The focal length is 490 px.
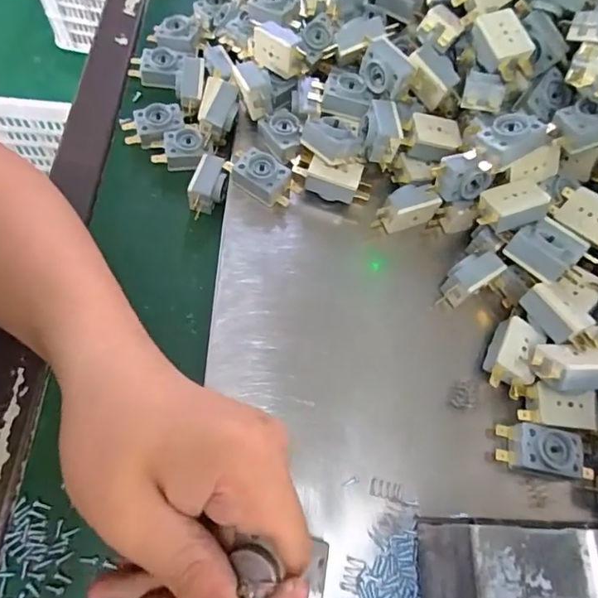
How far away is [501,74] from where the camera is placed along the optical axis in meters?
0.330

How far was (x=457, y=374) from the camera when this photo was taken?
323 mm

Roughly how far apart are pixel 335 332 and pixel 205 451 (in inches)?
6.53

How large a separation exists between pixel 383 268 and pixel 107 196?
0.729ft

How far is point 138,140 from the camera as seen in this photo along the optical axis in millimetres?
391

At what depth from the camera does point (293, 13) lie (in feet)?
1.280

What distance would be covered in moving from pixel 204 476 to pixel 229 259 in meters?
0.191

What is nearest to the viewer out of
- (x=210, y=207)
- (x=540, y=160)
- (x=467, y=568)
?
(x=467, y=568)

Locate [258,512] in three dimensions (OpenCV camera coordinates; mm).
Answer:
(-14, 74, 168)

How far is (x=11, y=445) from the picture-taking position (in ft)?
0.960

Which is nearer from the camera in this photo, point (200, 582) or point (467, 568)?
point (200, 582)

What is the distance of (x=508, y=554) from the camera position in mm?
204

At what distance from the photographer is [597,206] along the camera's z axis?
31.8 cm

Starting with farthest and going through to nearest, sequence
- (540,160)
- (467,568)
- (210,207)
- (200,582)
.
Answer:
(210,207)
(540,160)
(467,568)
(200,582)

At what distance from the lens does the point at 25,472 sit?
28.8 centimetres

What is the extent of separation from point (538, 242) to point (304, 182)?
0.538ft

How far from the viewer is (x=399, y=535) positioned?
0.274 metres

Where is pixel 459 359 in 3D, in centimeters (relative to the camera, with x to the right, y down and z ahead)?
(10.8, 4.1, 32.7)

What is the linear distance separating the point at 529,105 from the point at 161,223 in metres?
0.278

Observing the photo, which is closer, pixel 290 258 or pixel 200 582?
pixel 200 582

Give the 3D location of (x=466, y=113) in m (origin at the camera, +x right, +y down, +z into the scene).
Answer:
(0.120, -0.134, 0.348)

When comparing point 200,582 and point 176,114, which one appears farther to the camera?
point 176,114

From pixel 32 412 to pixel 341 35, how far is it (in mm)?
342
